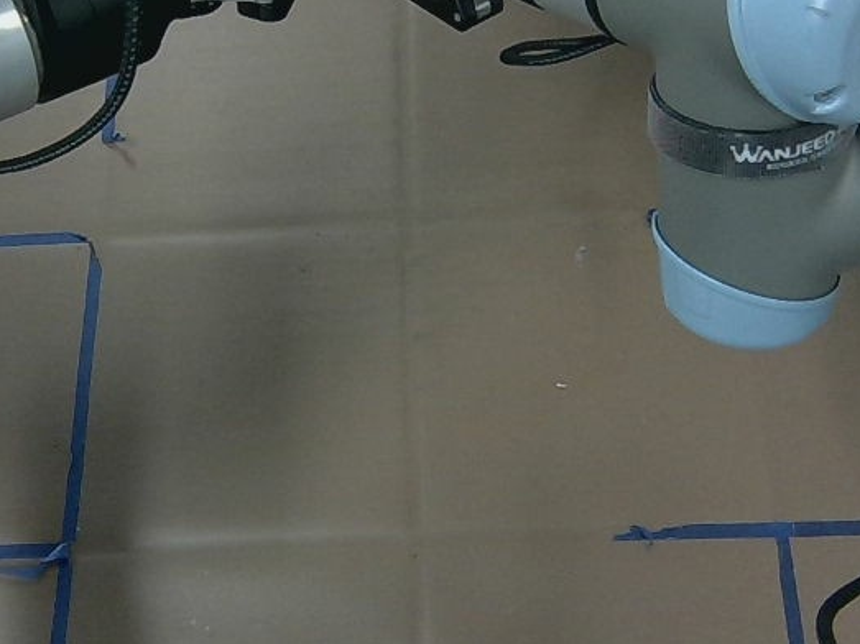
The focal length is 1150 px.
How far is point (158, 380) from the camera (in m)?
0.842
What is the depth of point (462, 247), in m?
0.875
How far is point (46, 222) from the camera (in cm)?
90.4
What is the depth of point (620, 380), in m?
0.828
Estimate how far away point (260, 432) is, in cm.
82.5
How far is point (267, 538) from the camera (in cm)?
79.4
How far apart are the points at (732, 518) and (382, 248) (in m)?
0.315
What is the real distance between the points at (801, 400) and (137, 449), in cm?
47.5
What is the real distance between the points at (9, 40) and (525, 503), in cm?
49.5
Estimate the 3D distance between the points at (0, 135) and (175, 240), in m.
0.182
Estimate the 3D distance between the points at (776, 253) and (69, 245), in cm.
59.5
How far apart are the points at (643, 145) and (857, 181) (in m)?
0.455
